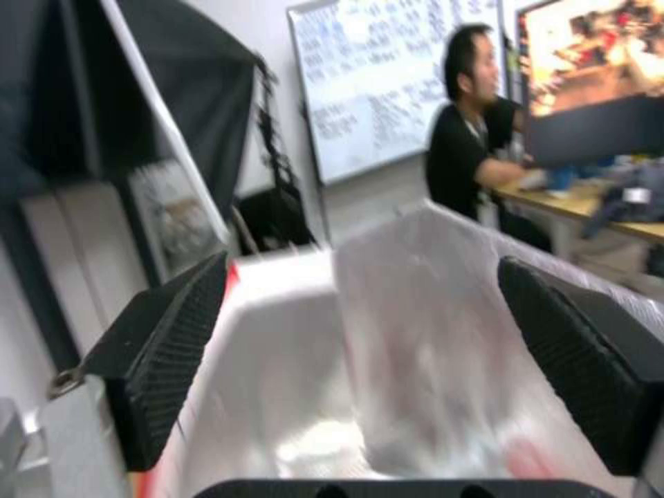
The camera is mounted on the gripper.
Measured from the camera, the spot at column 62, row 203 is 81.0 cm away.
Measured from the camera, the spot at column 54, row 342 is 70.7 cm away.
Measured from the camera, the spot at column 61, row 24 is 71.0 cm away.
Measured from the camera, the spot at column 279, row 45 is 222.0 cm away.
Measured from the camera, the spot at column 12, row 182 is 63.7 cm away.
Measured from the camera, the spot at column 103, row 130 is 81.7 cm away.
